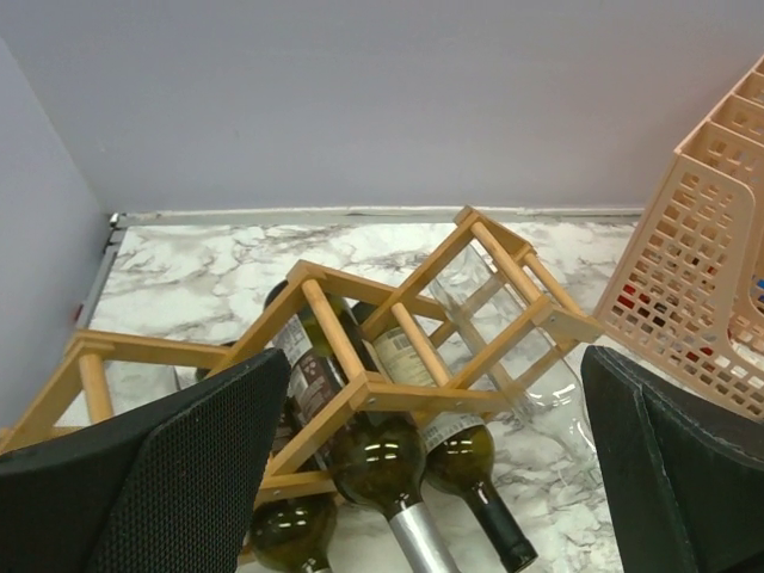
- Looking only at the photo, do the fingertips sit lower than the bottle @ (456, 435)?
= no
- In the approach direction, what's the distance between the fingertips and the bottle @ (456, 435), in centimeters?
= 11.7
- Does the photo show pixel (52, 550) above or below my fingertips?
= below
